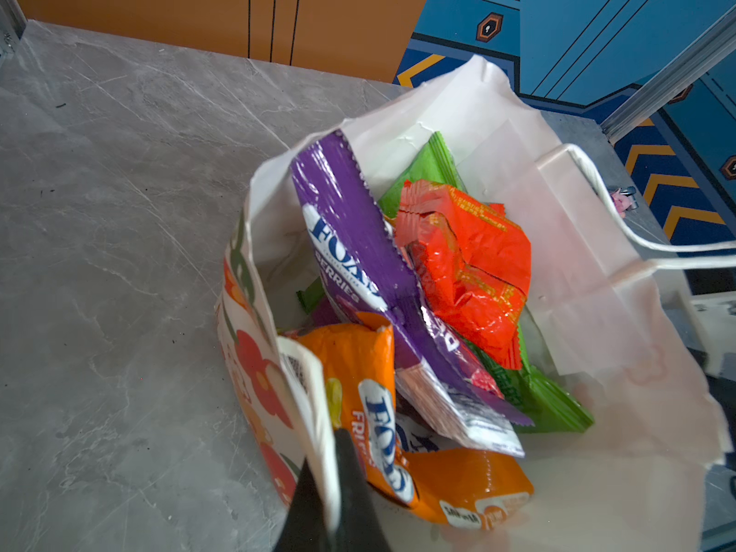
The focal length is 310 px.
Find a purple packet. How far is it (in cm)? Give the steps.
Location: (345, 229)
Endpoints: (296, 157), (489, 449)
Span in the image = √((489 − 296)² + (449 − 157)²) = 350 px
True span ≈ 12.1 cm
Depth = focal length × true span ÷ span in the image = 310 × 12.1 ÷ 350 = 10.7 cm
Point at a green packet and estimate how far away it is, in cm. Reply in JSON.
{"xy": [426, 167], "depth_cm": 19.5}
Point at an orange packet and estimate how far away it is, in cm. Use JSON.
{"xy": [378, 406], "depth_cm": 10.1}
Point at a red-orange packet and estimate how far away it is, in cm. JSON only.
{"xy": [469, 258], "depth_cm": 15.5}
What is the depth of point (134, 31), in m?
0.485
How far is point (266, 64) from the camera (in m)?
0.530
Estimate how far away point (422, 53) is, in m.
0.575
